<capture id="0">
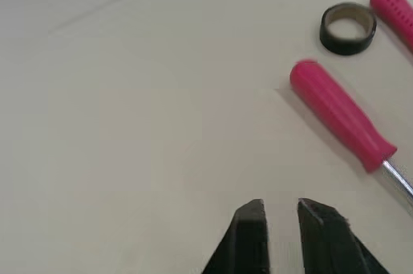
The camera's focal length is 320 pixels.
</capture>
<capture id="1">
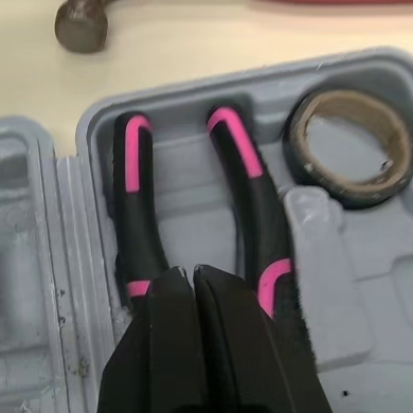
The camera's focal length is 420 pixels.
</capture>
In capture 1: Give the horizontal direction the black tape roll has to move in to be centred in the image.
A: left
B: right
A
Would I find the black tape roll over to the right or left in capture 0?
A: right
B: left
A
